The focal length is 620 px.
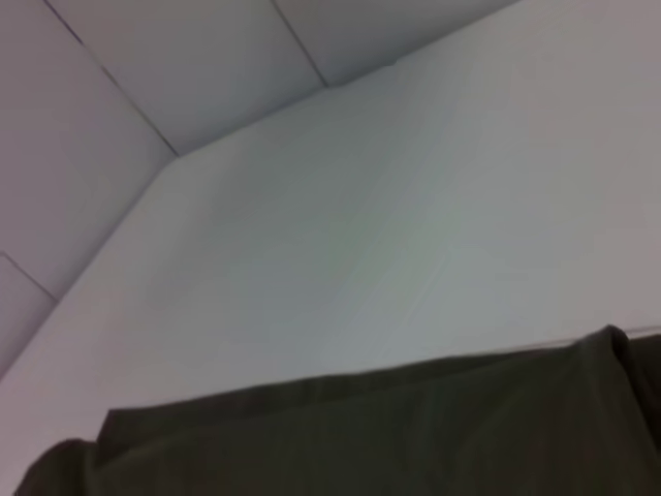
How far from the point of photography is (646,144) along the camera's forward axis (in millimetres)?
470

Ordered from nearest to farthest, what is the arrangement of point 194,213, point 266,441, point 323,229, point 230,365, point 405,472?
point 405,472
point 266,441
point 230,365
point 323,229
point 194,213

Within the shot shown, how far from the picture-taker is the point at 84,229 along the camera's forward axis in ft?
3.47

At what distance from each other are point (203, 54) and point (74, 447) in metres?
0.67

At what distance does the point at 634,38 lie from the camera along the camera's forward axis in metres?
0.59

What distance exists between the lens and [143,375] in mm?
649

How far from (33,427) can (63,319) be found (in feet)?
0.78

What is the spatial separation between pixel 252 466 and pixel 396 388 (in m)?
0.12

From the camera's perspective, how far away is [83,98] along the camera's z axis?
1.09 m

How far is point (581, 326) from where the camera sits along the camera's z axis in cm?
37.8

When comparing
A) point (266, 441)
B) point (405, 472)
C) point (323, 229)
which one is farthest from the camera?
point (323, 229)

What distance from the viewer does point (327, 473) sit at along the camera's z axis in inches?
15.90

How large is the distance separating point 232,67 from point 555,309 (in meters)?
0.78

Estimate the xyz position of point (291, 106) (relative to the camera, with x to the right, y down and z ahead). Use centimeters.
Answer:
(-7.4, -23.6, 103.3)

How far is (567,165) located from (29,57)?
0.90 m

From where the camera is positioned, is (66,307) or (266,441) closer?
(266,441)

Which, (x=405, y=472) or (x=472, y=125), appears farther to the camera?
(x=472, y=125)

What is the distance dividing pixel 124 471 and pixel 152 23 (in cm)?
75.1

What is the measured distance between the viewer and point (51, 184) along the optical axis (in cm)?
102.2

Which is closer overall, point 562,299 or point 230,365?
point 562,299

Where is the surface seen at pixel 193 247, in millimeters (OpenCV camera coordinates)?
(-190, -4, 831)

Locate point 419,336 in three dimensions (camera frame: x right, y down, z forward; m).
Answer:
(0.060, 0.062, 0.452)

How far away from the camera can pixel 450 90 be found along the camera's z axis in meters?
0.73
